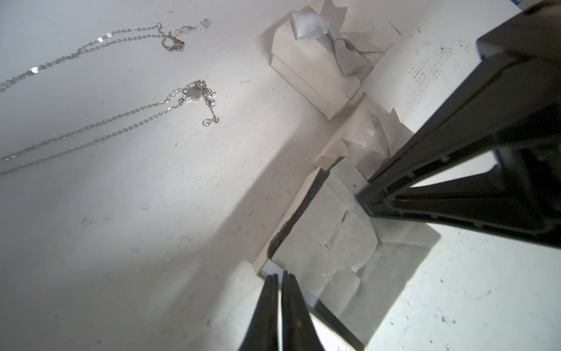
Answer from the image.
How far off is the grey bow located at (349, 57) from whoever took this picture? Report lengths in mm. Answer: 142 millimeters
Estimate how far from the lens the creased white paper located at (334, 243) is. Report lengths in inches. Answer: 4.1 inches
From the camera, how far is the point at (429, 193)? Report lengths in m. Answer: 0.103 meters
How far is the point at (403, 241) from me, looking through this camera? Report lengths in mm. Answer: 108 millimeters
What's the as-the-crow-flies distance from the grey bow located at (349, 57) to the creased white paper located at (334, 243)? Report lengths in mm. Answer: 120 millimeters
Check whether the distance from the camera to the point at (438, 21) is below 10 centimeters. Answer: no
